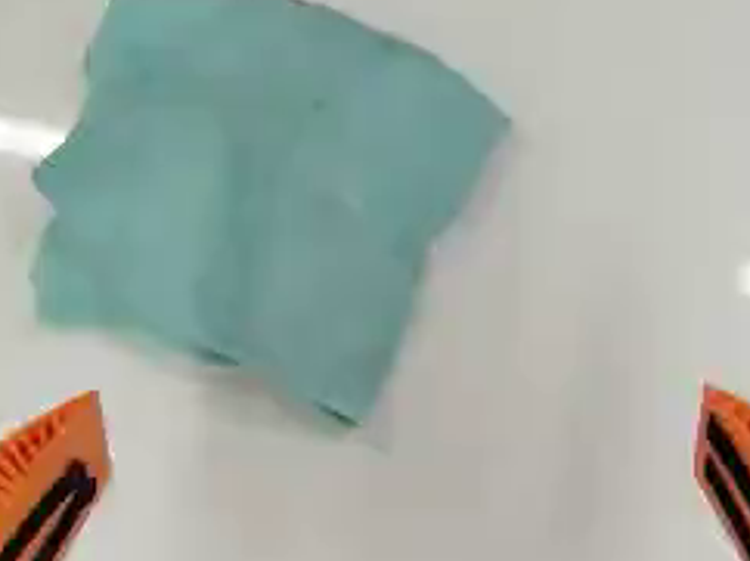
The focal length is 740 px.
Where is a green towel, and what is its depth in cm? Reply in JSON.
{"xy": [264, 196], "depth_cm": 35.5}
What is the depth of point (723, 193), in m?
0.386
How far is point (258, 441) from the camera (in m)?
0.343
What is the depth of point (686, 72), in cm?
41.0
